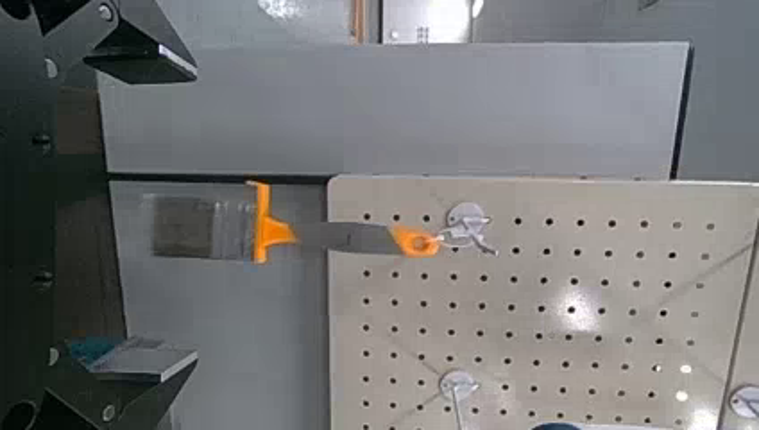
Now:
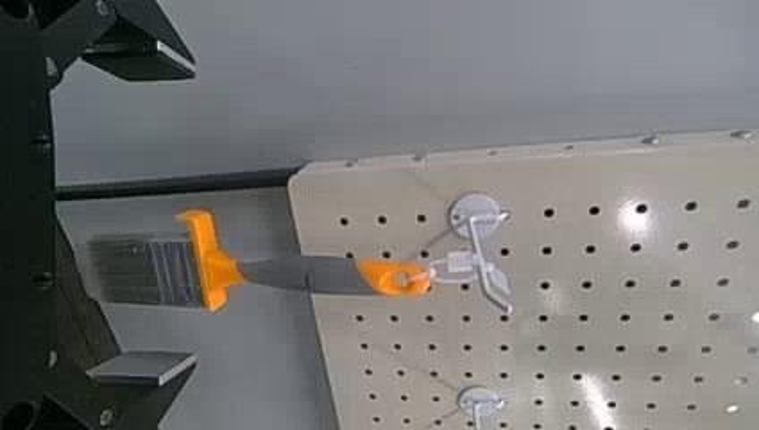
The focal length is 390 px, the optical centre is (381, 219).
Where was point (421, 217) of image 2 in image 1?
[426, 217]
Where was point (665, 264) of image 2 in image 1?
[597, 266]
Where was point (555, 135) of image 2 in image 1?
[523, 169]
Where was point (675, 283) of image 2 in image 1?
[605, 283]
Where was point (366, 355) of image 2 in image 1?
[366, 337]
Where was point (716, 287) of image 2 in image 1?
[632, 287]
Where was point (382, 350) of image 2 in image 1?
[380, 332]
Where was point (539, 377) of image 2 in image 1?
[506, 362]
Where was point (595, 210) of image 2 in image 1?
[549, 221]
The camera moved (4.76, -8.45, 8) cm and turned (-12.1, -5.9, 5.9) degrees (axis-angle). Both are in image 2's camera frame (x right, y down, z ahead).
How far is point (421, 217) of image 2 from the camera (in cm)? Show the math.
Same point in image 1: (426, 217)
Lens distortion: small
Without the rotation = (426, 217) rotated by (12.1, 5.9, -5.9) degrees = (464, 126)
Shift in y = 126 - 217 = -91 px
Pixels from centre = 126 - 219 = -93 px
Depth = (focal length * move down - pixels from centre * move ahead) / shift = (390 * (-8.45) - (-93) * 8) / (-91) = (-3295.5 - (-744)) / (-91) = -2551.5 / (-91) = 28.0 cm
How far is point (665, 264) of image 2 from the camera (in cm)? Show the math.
Same point in image 1: (597, 266)
Lens distortion: small
Without the rotation = (597, 266) rotated by (12.1, 5.9, -5.9) degrees = (653, 158)
Shift in y = 158 - 264 = -106 px
Pixels from centre = 158 - 219 = -61 px
Depth = (focal length * move down - pixels from centre * move ahead) / shift = (390 * (-8.45) - (-61) * 8) / (-106) = (-3295.5 - (-488)) / (-106) = -2807.5 / (-106) = 26.5 cm
